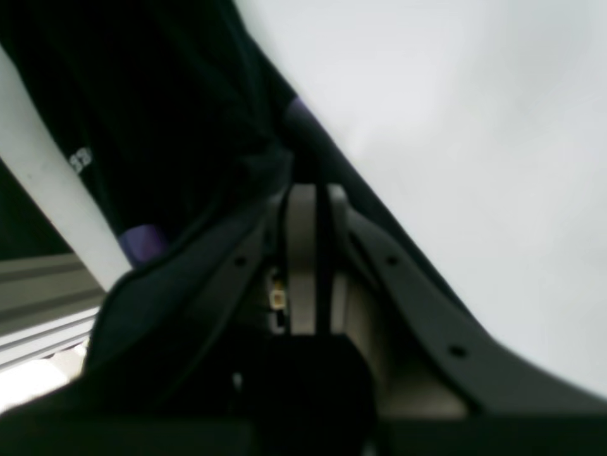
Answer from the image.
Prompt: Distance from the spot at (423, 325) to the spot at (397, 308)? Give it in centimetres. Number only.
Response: 0.7

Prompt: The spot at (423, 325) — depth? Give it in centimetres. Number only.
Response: 6.3

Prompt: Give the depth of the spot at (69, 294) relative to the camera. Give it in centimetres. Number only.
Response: 26.7

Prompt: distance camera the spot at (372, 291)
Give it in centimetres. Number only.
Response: 7.9

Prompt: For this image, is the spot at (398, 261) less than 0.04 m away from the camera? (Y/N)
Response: N

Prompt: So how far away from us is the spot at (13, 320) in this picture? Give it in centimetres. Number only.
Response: 22.4

